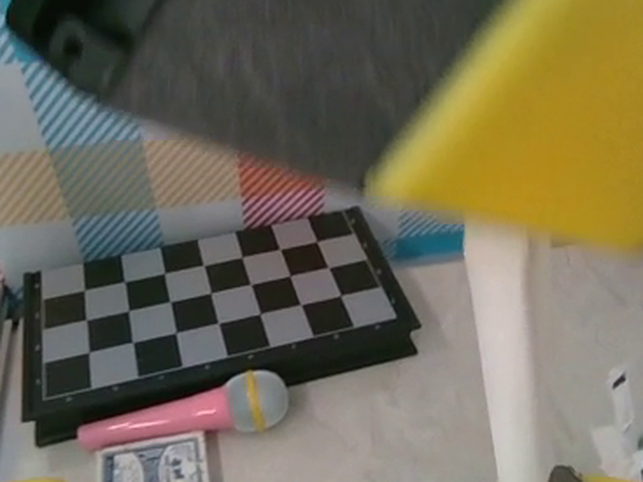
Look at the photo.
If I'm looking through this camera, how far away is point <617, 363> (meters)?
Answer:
0.653 meters
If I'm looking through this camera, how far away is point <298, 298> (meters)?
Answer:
0.656 meters
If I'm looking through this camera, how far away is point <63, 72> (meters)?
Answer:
0.088 meters
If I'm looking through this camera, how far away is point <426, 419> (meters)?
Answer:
0.608 meters
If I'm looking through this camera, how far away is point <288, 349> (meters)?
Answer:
0.611 meters
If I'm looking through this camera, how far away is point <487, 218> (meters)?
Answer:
0.074 meters
